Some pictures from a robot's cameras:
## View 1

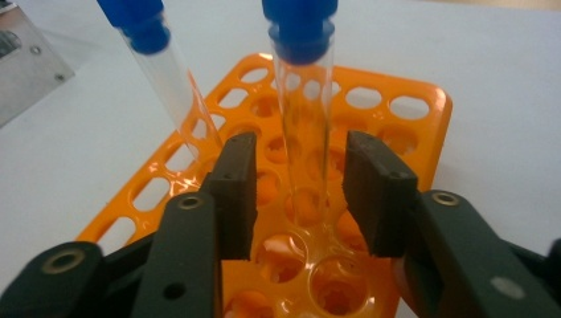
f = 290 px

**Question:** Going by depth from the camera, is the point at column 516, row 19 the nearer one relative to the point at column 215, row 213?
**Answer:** nope

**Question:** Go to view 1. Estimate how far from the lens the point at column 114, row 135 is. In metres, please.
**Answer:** 0.233

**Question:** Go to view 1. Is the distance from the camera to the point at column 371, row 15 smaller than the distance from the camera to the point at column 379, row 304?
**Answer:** nope

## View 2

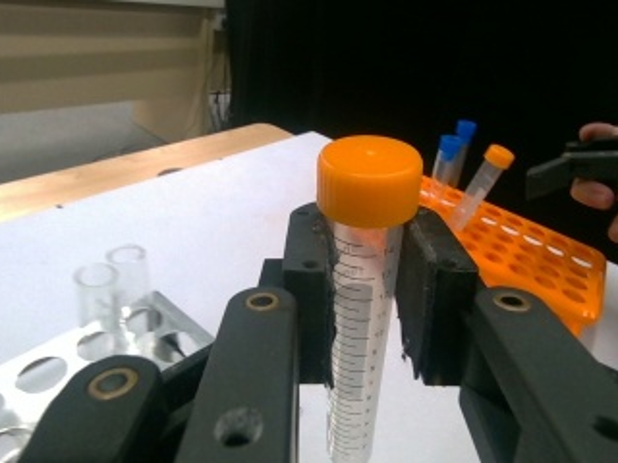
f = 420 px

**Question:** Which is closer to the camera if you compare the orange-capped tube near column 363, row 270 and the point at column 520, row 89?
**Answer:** orange-capped tube near column 363, row 270

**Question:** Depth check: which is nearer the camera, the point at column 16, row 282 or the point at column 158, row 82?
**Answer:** point at column 16, row 282

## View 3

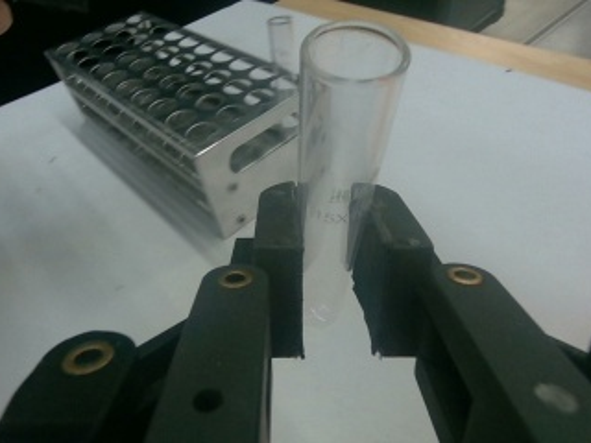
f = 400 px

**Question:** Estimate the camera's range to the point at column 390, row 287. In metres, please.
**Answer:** 0.079

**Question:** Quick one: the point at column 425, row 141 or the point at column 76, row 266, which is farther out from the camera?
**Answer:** point at column 425, row 141

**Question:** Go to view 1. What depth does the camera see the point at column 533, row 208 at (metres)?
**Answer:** 0.146

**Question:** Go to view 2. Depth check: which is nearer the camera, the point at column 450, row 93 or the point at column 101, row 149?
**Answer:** point at column 450, row 93

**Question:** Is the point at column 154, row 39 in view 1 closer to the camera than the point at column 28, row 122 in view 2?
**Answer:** yep

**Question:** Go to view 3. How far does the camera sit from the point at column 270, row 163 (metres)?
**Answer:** 0.274

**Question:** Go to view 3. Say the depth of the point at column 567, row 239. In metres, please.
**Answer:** 0.249

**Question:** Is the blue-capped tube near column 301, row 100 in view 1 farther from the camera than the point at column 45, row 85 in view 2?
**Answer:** nope

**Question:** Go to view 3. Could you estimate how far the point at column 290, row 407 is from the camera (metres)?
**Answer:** 0.199

